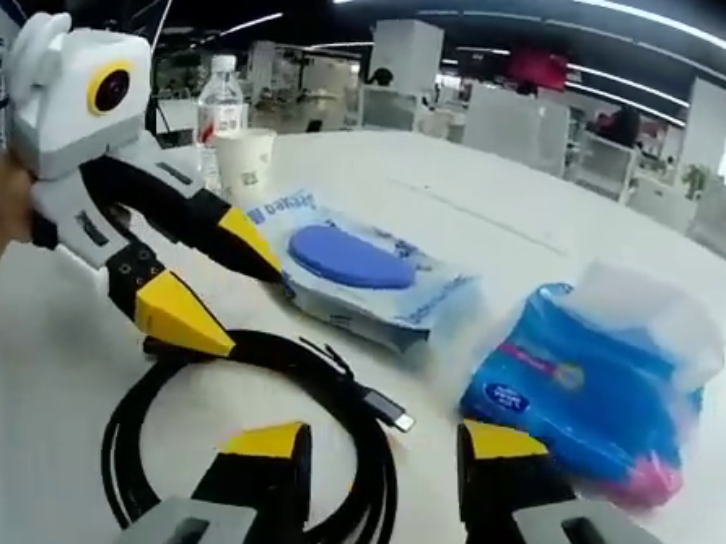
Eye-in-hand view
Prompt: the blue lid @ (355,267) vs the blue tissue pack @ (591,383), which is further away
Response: blue lid

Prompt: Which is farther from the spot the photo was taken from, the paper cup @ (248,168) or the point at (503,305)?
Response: paper cup @ (248,168)

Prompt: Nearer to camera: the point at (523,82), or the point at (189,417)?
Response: point at (189,417)

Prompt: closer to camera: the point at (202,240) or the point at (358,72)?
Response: point at (202,240)

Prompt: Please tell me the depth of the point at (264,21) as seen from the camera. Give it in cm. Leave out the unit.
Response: 428.3

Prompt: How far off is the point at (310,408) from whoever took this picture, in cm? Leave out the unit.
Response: 16.5

